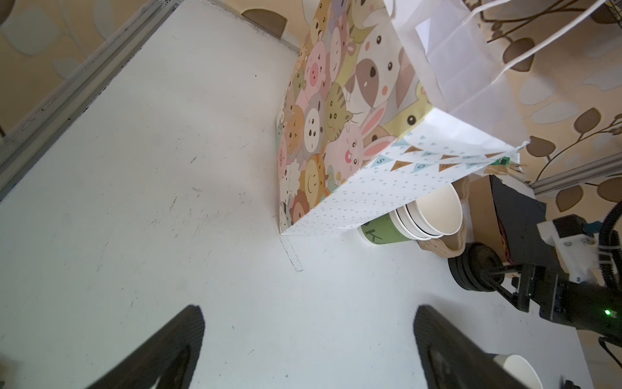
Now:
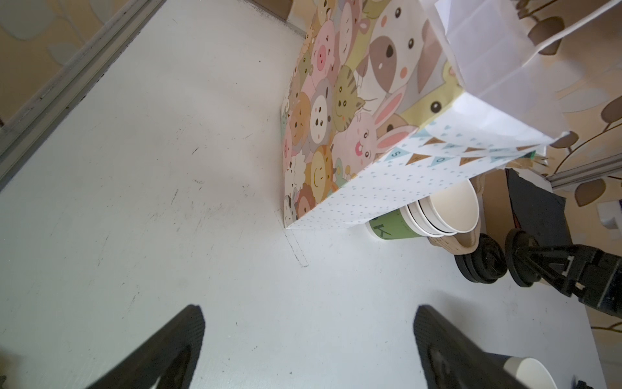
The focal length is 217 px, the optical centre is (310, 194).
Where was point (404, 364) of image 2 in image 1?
[397, 366]
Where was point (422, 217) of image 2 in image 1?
[410, 221]
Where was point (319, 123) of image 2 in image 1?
[312, 133]
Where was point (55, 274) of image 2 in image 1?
[55, 280]
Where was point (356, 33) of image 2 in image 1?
[344, 55]
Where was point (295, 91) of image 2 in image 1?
[290, 104]
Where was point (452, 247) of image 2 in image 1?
[441, 251]
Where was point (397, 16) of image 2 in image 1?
[378, 42]
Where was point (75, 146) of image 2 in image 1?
[77, 155]
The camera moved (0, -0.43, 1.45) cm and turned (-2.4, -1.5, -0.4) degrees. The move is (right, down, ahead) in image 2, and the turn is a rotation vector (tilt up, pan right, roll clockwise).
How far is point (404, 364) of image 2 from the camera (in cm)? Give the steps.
Same point in image 1: (397, 366)
Lens distortion: small, but non-square pixels can throw off triangulation
Depth ≈ 32.8 cm
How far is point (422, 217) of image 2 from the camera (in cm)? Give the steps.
Same point in image 1: (410, 221)
Lens distortion: small
Without the rotation = (410, 221) rotated by (2.4, 1.5, 0.4) degrees = (416, 213)
Shift in x = 416 - 422 = -6 px, too small to triangulate
Depth ≈ 26.7 cm
